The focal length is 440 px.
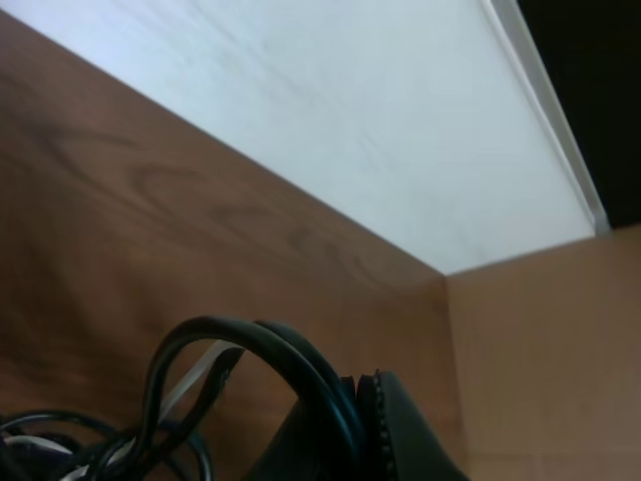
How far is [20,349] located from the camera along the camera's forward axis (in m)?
0.36

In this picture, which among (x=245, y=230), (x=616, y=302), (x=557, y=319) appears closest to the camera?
(x=245, y=230)

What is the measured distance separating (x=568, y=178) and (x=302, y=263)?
0.45 meters

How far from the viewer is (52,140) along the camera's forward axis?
420 mm

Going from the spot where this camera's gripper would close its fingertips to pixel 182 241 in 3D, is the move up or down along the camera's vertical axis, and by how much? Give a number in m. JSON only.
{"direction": "up", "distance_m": 0.033}

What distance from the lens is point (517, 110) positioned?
20.85 inches

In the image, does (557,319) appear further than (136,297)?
Yes

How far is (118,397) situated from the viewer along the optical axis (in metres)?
0.40

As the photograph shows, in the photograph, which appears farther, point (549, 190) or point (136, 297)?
point (549, 190)

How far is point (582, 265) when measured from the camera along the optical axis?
867 millimetres

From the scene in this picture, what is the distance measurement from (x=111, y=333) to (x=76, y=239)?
9.1cm

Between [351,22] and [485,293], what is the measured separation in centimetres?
75.7

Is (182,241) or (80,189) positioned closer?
(80,189)

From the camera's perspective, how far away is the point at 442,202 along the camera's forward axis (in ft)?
2.44

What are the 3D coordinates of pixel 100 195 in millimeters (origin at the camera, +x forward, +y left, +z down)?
(441, 214, -44)

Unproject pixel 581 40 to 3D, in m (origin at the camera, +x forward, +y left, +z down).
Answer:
(0.518, -0.330, -0.253)

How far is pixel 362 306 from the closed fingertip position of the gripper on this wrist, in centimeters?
66.5

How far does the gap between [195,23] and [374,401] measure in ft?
1.44

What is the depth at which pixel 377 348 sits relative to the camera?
750mm

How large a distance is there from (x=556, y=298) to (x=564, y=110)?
1.412 ft

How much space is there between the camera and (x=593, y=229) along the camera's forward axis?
84.8 centimetres

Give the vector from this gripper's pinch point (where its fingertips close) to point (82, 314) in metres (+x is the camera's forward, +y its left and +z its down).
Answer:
(0.303, 0.216, 0.032)

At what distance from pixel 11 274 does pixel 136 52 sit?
245 millimetres

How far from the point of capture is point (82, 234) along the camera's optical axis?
0.42m

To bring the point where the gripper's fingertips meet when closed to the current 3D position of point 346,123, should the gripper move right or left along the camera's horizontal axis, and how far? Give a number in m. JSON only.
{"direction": "right", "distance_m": 0.028}

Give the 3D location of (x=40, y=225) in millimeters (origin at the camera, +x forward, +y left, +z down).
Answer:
(392, 240, -13)

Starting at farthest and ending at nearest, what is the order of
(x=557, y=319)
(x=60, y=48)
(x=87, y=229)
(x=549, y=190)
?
(x=557, y=319)
(x=549, y=190)
(x=60, y=48)
(x=87, y=229)
